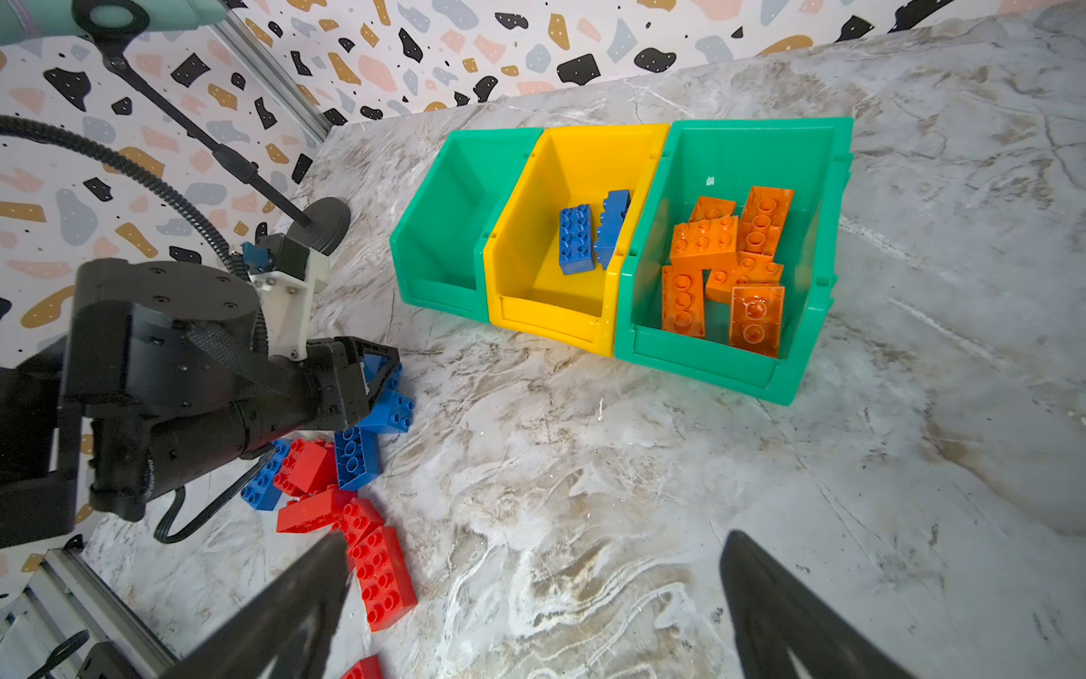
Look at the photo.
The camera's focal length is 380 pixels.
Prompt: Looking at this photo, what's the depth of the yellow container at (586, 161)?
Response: Judging by eye, the yellow container at (586, 161) is 37.2 cm from the camera.

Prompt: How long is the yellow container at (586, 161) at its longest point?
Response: Along its longest axis, the yellow container at (586, 161) measures 18.4 cm.

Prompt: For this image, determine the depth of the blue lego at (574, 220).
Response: The camera is separated from the blue lego at (574, 220) by 38.3 cm.

